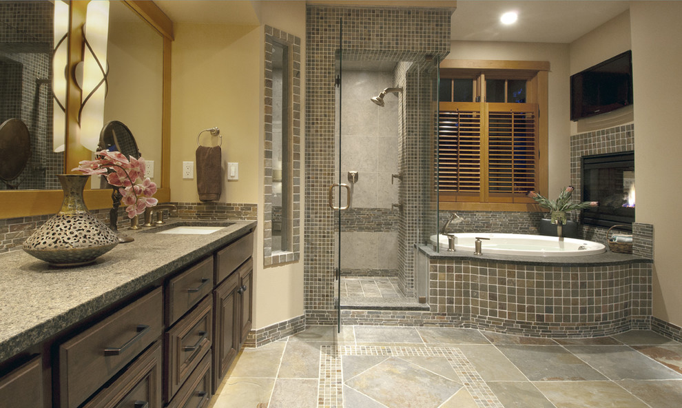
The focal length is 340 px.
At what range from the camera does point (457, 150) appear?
363cm

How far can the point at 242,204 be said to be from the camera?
90.6 inches

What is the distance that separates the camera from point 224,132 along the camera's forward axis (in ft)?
7.52

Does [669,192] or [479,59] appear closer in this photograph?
[669,192]

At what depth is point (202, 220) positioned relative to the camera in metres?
2.31

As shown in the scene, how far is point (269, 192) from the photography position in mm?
2338

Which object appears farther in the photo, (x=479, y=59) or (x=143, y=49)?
(x=479, y=59)

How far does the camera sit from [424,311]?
2664mm

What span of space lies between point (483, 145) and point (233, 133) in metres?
2.62

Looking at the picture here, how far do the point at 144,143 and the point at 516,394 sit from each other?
2.47 meters

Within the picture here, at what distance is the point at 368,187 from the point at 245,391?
106 inches

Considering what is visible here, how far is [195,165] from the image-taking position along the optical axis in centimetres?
230

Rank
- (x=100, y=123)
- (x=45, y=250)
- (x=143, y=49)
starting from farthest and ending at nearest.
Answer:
1. (x=143, y=49)
2. (x=100, y=123)
3. (x=45, y=250)

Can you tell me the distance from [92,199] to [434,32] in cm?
258

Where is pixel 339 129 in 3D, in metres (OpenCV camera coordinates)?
(-0.01, -0.48, 2.21)

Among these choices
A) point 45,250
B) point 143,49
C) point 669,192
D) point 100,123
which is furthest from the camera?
point 669,192

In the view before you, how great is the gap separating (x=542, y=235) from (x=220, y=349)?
3245 mm

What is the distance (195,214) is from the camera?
2.32 metres

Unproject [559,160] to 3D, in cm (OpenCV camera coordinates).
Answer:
(231, -46, 361)

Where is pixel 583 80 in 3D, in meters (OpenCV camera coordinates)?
(2.39, -1.22, 3.37)

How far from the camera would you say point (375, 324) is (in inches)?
106

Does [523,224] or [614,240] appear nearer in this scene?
[614,240]

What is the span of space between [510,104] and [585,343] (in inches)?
94.4
